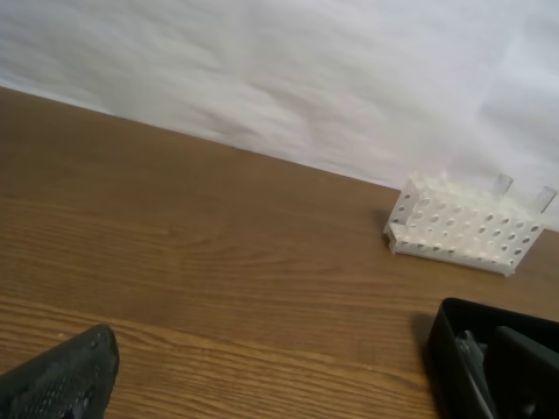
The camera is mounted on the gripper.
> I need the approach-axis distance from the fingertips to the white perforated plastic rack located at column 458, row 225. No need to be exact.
~35 centimeters
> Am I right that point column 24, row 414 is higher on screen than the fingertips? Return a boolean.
false
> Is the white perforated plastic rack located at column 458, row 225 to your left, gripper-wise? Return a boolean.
false
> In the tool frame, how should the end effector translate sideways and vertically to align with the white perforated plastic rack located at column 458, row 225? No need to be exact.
18 centimeters right, 15 centimeters down
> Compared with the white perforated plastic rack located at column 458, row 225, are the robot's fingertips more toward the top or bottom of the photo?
bottom
